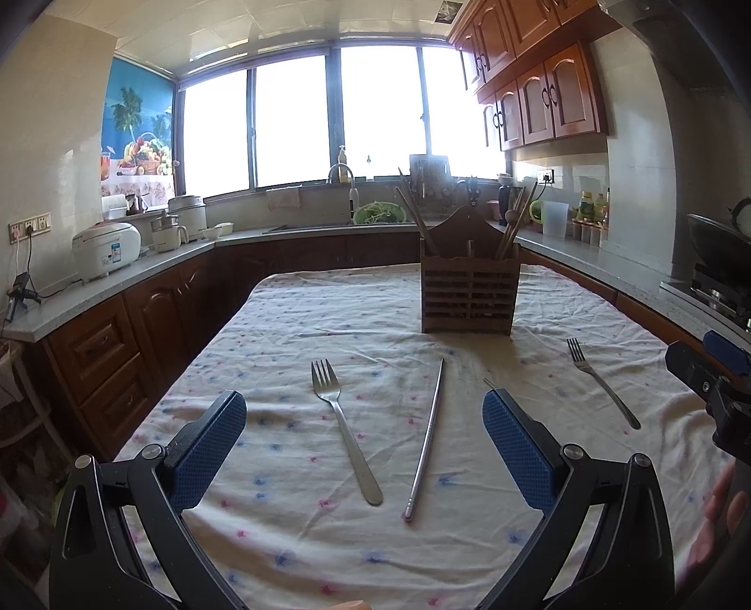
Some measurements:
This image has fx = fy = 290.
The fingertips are 12 centimetres off the table.
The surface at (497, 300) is 5 centimetres above the table.
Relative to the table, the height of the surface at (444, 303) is 4 centimetres.
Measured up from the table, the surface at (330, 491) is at 0 centimetres.
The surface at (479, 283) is 8 centimetres above the table.
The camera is 20 centimetres above the table.
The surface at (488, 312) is 3 centimetres above the table.
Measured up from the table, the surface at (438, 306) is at 4 centimetres.
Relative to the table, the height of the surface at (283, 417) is 0 centimetres.
